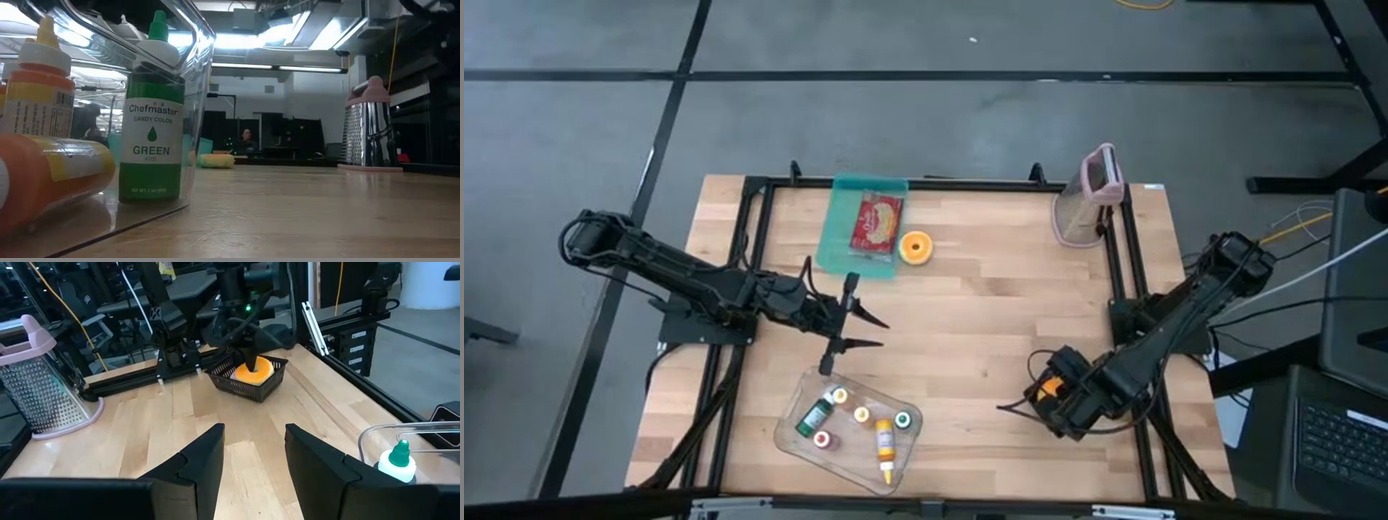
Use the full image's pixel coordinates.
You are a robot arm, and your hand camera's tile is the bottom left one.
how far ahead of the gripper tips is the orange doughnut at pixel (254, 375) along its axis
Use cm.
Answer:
36.5
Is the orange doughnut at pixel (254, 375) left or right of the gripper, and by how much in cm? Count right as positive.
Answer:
3.3
